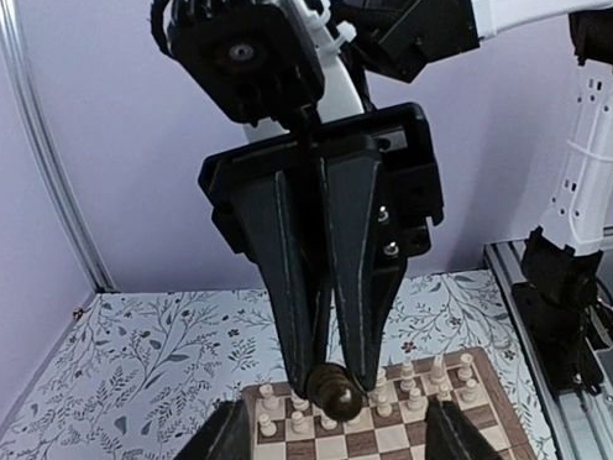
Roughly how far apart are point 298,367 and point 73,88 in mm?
671

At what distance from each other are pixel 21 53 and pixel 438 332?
795 millimetres

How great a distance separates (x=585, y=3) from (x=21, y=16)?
79.2 centimetres

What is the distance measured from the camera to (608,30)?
275 mm

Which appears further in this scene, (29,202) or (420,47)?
(29,202)

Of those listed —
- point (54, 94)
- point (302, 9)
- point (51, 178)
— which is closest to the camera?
point (302, 9)

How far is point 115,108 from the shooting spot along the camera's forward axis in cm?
61.3

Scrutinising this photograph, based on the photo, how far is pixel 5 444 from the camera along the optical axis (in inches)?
17.41

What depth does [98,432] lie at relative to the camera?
461mm

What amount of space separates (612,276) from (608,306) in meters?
0.077

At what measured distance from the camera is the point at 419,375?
1.455 ft

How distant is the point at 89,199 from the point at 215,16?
71.9 centimetres

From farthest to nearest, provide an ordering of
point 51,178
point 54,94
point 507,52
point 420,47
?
point 51,178
point 54,94
point 507,52
point 420,47

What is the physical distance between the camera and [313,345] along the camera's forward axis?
132 millimetres

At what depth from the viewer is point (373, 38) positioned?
207mm

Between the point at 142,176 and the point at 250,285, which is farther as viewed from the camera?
the point at 250,285

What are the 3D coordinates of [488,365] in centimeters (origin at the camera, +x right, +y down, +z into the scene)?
(20.3, 15.6, 43.0)

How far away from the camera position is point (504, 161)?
0.591 m

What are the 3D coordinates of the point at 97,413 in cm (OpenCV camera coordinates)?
(-28.5, 24.9, 48.9)

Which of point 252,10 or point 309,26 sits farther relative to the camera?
point 309,26

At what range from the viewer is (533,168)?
590 mm

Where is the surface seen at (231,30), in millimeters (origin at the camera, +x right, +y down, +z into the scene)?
(-21, -53, 103)

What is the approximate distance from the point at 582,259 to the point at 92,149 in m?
0.733
